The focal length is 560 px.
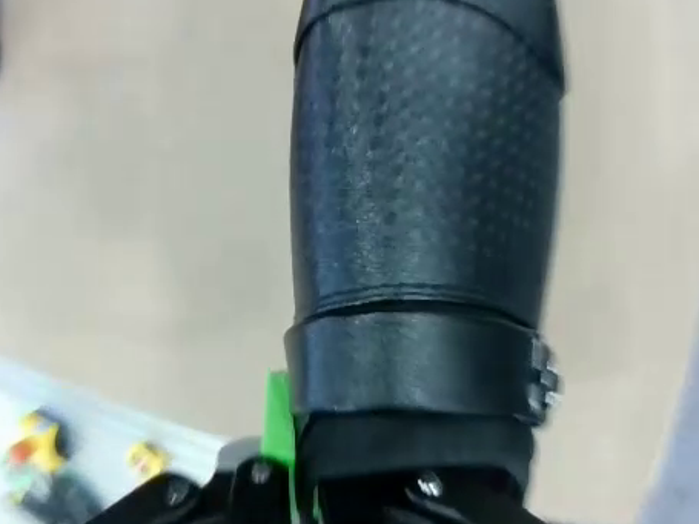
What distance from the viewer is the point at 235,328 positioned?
18.63 inches

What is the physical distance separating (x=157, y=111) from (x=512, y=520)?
44.4 cm

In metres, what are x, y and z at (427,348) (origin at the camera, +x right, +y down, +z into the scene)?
(0.015, 0.017, 0.108)

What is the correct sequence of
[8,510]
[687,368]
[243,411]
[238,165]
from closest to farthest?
[687,368] → [238,165] → [243,411] → [8,510]

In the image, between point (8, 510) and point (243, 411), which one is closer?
point (243, 411)

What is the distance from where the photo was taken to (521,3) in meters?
0.120

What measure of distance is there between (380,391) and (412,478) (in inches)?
0.73

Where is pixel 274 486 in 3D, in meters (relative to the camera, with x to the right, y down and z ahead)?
(-0.014, 0.043, 0.099)

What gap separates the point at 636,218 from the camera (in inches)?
13.10

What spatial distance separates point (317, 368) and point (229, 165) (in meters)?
0.349

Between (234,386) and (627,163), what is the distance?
373mm

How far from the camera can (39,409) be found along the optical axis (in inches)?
34.03

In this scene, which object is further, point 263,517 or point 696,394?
point 696,394

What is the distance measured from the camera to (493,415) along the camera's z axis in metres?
0.109

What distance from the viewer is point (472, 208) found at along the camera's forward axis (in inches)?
4.52

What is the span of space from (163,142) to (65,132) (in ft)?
0.436

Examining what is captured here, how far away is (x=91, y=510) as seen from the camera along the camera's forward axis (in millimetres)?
857

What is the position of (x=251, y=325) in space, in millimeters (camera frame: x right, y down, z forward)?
(-83, 54, 465)

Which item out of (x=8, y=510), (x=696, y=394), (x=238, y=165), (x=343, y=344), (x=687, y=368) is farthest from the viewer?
(x=696, y=394)

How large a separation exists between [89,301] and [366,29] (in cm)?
51.5

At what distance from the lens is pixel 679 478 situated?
3.939 feet

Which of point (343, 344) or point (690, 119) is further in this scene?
point (690, 119)

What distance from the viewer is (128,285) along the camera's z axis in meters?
0.511
